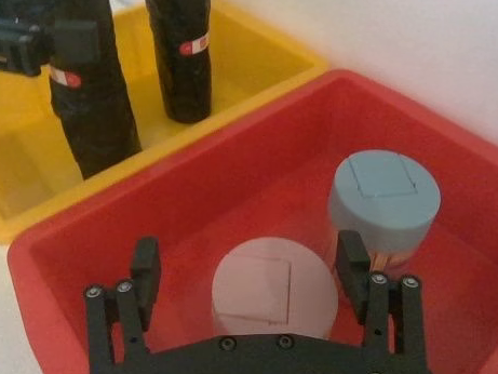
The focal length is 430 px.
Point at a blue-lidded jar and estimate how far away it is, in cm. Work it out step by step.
Location: (385, 198)
Edges: (334, 177), (430, 225)
Apparent size = √((430 - 334)² + (225 - 177)²) = 107 px
Real size ≈ 4.6 cm
Depth = focal length · real size / apparent size = 430 · 4.6 / 107 = 18.5 cm
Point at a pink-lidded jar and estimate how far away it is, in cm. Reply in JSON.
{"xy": [272, 290], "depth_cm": 15.9}
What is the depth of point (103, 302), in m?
0.14
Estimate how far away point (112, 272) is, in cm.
23.5
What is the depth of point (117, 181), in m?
0.22
